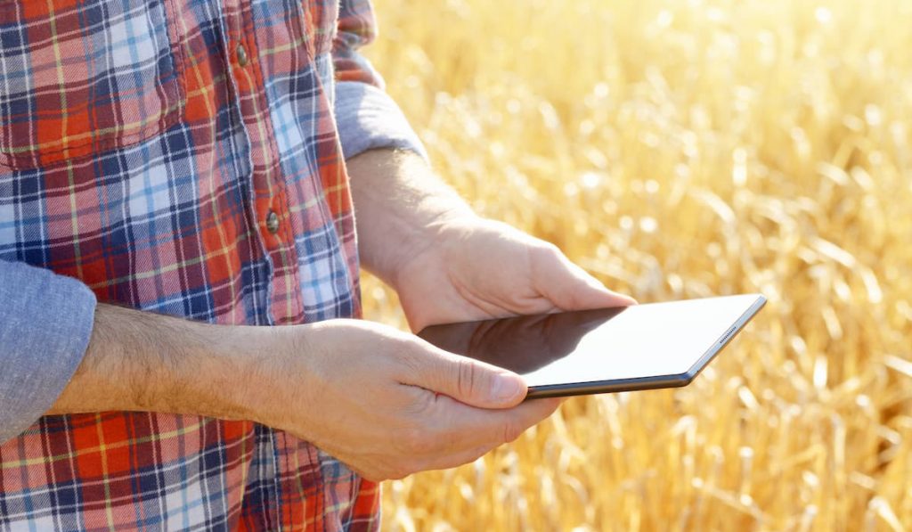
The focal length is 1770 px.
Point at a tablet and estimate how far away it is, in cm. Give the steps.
Position in the image: (605, 343)
Opposite edges: (419, 335), (758, 310)
Size in pixels = sqrt((758 - 419)**2 + (335 - 310)**2) = 340 px
Real size ~ 18.0 cm
Distance from the camera = focal length * real size / size in pixels = 1770 * 18.0 / 340 = 93.7 cm
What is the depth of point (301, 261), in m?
0.910
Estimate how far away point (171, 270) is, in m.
0.857
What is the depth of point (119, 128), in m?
0.844
